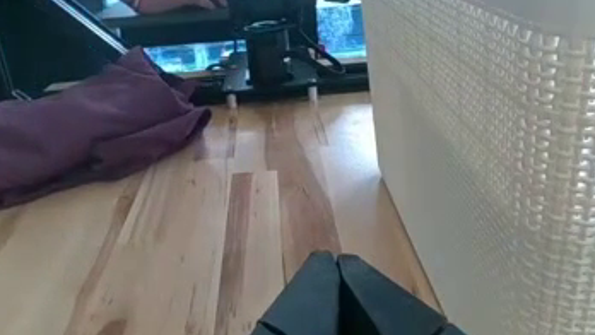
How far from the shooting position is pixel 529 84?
0.560 feet

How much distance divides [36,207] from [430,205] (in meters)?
0.369

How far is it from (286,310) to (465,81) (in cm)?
17.4

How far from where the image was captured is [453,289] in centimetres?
30.8

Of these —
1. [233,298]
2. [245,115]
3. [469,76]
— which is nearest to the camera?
[469,76]

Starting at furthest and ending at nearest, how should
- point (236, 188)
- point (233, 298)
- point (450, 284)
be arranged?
point (236, 188)
point (233, 298)
point (450, 284)

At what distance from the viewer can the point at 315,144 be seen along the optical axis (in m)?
0.597

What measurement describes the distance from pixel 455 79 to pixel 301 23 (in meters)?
0.533

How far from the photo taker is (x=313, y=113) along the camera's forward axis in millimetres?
684

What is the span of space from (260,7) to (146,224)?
34.9 centimetres

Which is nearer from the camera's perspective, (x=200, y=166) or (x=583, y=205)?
(x=583, y=205)

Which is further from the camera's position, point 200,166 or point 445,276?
point 200,166

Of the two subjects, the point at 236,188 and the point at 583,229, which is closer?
the point at 583,229

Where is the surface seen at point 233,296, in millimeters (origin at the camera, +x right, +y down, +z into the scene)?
(-43, 86, 369)

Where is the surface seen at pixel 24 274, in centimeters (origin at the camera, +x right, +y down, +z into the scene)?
(-20.5, 8.0, 41.4)

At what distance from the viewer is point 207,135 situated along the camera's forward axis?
0.645 meters

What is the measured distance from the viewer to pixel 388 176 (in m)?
0.470

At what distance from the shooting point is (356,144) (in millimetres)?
589

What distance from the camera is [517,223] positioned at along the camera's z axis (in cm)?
19.9

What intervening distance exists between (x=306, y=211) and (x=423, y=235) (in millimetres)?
122

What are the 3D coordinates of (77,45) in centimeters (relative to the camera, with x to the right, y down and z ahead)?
(-31.2, -17.4, 78.9)

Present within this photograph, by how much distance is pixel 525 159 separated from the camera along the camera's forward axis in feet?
0.601

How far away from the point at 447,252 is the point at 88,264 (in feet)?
0.875
